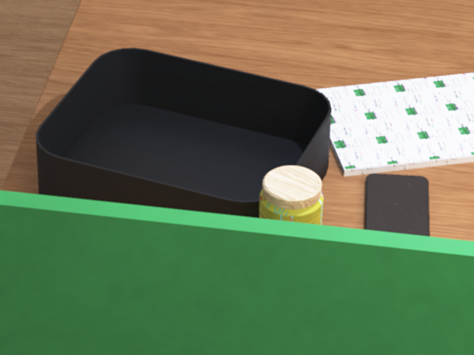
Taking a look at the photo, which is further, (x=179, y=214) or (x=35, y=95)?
(x=35, y=95)

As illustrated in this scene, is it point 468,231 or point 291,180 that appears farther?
point 468,231

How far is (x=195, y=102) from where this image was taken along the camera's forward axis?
93.35 inches

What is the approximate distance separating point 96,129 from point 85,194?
187mm

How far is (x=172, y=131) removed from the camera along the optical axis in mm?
2359

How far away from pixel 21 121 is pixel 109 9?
1.04 m

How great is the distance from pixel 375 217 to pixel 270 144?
7.37 inches

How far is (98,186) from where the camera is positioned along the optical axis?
2.18m

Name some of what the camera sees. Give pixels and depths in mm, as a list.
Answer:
- phone (397,204): 2241 mm

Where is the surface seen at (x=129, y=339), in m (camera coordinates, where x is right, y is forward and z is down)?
(-0.095, 1.745, 0.145)

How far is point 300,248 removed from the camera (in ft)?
5.43

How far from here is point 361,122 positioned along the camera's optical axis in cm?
237.0

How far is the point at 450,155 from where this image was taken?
2.32 metres

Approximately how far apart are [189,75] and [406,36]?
1.127 feet

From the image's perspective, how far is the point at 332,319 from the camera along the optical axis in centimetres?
169.6

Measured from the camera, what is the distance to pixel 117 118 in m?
2.38

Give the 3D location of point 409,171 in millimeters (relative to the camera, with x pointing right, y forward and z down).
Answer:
(202, 2308, -7)
